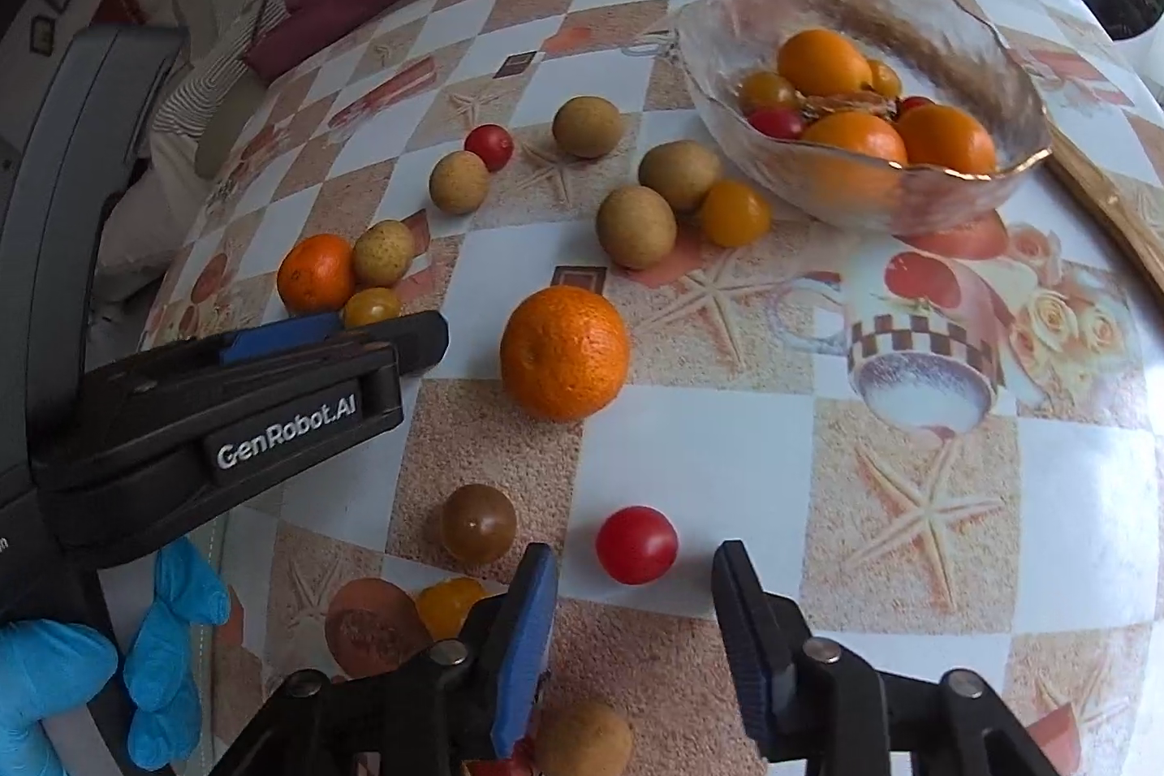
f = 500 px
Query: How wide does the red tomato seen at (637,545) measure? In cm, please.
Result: 2.0 centimetres
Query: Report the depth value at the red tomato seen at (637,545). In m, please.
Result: 0.117 metres
